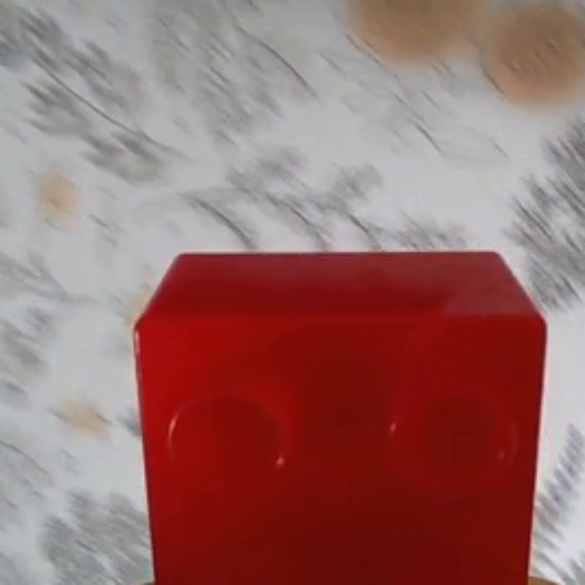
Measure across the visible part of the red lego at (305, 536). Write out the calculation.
Real size: about 2.9 cm
Edges: (154, 536), (529, 536)
Size in pixels = 529 - 154 = 375 px
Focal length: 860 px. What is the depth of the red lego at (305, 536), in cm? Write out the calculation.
Depth = focal length * real size / size in pixels = 860 * 2.9 / 375 = 6.7 cm
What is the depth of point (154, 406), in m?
0.064
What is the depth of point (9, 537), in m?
0.306
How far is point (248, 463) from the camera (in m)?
0.065
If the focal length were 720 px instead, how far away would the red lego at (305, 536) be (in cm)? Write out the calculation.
Depth = focal length * real size / size in pixels = 720 * 2.9 / 375 = 5.6 cm
